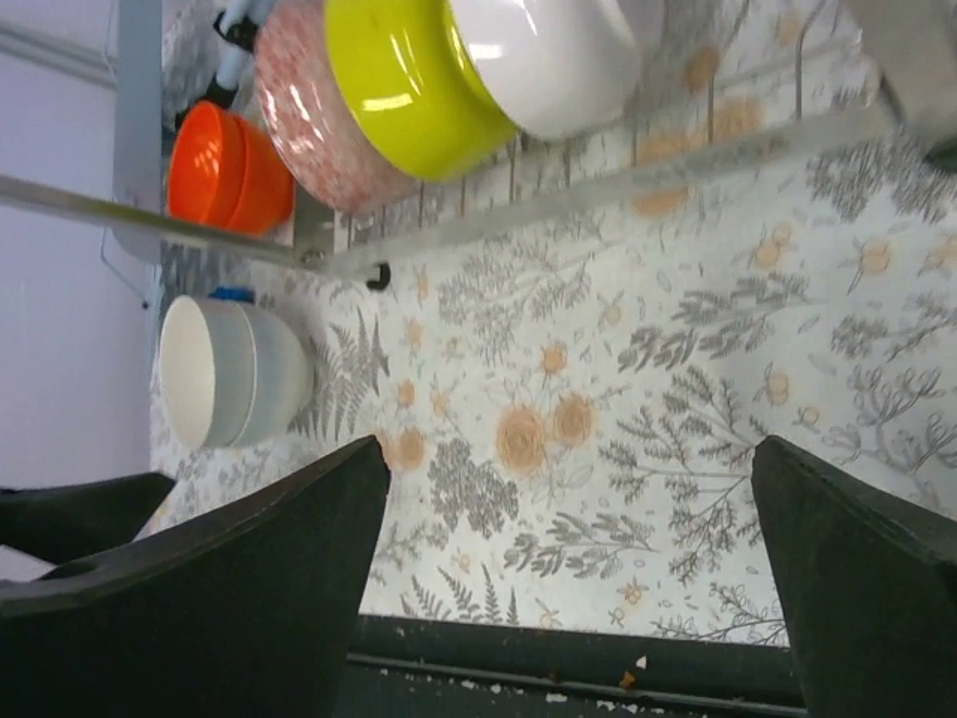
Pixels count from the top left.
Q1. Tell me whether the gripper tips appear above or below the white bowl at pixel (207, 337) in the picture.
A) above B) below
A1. B

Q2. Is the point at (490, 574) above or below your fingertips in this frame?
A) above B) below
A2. B

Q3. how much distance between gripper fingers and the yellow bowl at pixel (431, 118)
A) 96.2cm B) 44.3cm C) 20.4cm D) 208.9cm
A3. C

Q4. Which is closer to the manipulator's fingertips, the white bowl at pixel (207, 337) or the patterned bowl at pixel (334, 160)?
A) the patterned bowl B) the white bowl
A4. A

